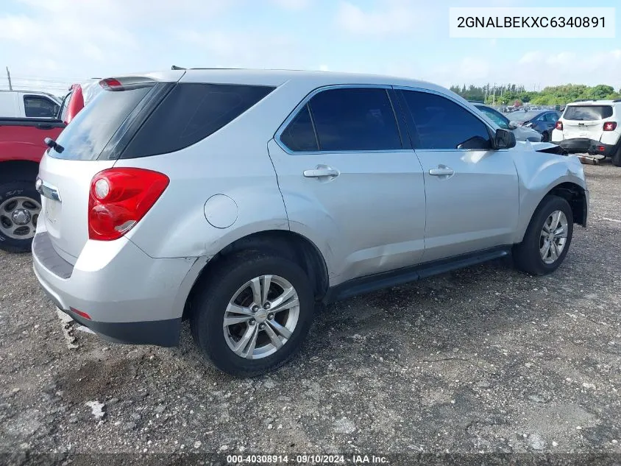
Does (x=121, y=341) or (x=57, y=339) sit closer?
(x=121, y=341)

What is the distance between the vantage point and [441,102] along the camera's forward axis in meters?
3.78

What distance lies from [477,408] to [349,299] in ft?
5.29

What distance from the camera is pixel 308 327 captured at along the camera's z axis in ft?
10.2

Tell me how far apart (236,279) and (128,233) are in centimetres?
61

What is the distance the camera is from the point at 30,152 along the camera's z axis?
4897mm

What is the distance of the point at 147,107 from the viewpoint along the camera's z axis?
2577 mm

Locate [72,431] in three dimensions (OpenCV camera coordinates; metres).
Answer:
(-1.18, 0.99, 2.45)

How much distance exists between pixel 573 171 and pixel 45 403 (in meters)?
4.62

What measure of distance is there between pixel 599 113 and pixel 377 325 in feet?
38.3

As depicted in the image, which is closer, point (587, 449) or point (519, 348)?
point (587, 449)

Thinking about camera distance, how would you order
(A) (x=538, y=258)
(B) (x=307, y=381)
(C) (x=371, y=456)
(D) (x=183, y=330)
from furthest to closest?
(A) (x=538, y=258)
(D) (x=183, y=330)
(B) (x=307, y=381)
(C) (x=371, y=456)

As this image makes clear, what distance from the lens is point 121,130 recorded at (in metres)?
2.56

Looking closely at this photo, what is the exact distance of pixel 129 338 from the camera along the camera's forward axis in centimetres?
252

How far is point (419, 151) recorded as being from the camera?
350 cm

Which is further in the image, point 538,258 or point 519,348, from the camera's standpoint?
point 538,258

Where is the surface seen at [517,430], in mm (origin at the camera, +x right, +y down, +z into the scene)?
(1049, 998, 2501)

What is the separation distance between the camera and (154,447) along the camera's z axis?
93.1 inches

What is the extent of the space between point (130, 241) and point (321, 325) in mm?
1707

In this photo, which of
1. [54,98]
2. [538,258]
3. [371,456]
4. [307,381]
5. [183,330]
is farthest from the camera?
[54,98]

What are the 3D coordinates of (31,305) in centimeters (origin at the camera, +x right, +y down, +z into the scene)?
(-222, 57, 393)

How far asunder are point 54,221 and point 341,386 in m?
1.90

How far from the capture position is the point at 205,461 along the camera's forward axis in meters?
2.29
